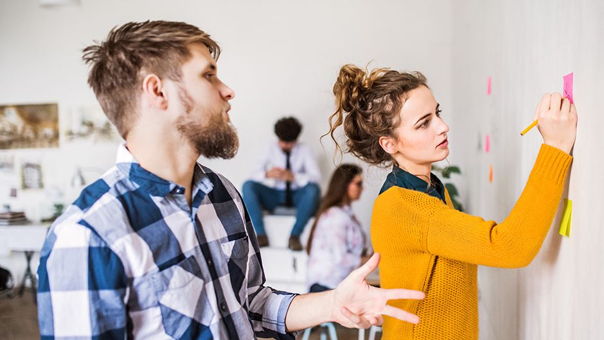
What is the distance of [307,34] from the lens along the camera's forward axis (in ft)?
18.5

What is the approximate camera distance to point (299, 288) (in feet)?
16.1

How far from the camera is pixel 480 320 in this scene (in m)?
2.82

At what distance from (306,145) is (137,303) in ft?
14.4

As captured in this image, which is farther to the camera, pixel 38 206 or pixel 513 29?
pixel 38 206

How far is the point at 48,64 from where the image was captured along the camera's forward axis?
6004 millimetres

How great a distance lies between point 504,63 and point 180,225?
149 cm

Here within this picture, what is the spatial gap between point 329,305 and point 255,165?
426cm

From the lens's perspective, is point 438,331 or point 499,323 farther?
point 499,323

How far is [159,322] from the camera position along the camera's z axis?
3.45 feet

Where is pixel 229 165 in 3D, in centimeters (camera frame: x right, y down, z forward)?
(-79, -5, 591)

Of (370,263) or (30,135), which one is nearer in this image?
(370,263)

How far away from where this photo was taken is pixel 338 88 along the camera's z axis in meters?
1.56

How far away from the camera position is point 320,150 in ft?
19.1

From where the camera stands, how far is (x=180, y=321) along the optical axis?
1.06 metres

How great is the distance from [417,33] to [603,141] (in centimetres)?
463

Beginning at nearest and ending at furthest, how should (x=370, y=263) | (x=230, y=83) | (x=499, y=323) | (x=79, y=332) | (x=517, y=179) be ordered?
(x=79, y=332)
(x=370, y=263)
(x=517, y=179)
(x=499, y=323)
(x=230, y=83)

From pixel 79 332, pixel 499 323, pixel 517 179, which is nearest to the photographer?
pixel 79 332

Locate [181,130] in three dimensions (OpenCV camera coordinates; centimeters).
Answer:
(-26, -8, 115)

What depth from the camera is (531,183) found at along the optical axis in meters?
1.15

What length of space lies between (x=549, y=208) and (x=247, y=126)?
4842 mm

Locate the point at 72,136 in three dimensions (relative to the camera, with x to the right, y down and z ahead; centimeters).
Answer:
(-255, -37, 602)

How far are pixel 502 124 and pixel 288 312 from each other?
125 centimetres
